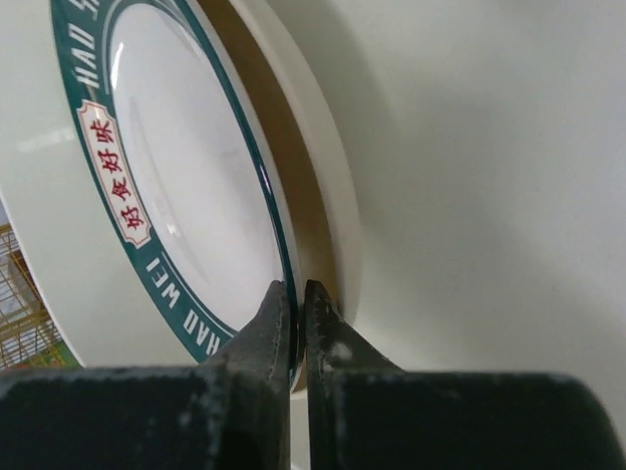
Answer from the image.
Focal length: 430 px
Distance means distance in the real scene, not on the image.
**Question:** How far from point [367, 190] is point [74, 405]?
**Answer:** 0.141 m

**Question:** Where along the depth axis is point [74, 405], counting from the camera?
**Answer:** 0.032 m

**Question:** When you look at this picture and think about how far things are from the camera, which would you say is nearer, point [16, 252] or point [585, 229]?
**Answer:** point [585, 229]

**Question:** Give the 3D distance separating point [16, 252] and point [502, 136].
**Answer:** 0.361 m

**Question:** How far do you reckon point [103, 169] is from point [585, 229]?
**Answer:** 0.241 m

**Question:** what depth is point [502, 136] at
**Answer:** 0.124 m

